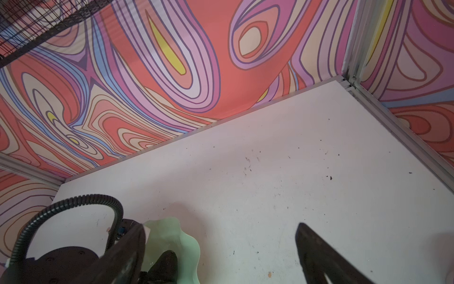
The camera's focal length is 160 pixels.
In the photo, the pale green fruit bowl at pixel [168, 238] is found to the left of the gripper.
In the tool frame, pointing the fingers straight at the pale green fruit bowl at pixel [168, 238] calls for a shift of 10.9 cm to the left and 25.0 cm down.
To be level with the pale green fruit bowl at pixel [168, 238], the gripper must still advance 16.4 cm.
